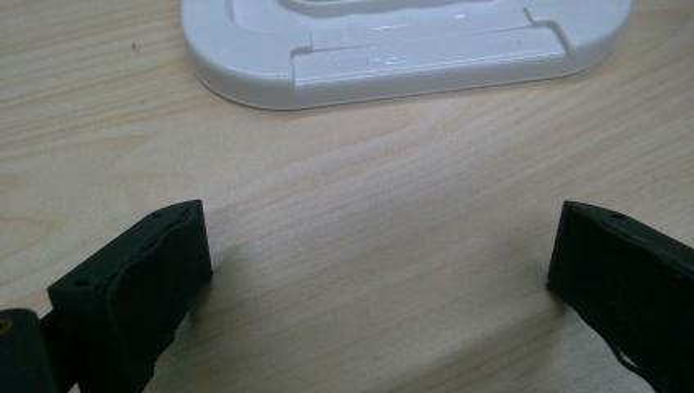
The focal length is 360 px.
Need depth of the spot at (221, 58) from the camera.
A. 3.2 inches B. 2.2 inches C. 4.5 inches
C
distance from camera to the lid at (393, 49)?
A. 2.8 inches B. 7.8 inches C. 13.0 inches D. 4.7 inches
D
Checking: how far is the spot at (655, 329) from my camera right now?
A. 1.3 inches B. 0.6 inches C. 0.3 inches D. 2.5 inches
D
